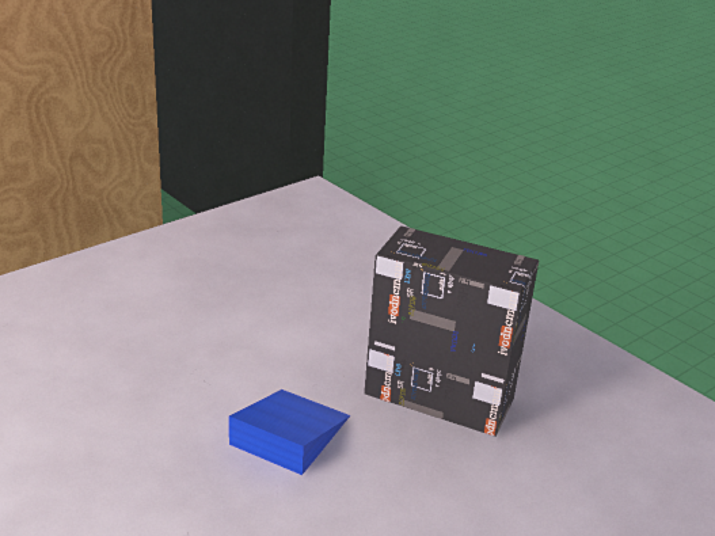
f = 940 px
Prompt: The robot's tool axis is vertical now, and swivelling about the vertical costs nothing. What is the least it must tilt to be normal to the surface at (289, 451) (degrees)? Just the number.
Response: 90

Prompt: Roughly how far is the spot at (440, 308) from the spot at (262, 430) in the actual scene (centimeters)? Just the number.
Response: 11

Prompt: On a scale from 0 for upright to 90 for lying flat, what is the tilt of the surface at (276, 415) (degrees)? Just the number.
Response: 70

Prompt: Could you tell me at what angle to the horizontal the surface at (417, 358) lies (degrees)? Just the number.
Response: 90

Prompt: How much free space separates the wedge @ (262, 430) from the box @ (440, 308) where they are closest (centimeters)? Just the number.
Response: 2

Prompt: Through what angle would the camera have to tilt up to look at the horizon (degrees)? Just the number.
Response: 31

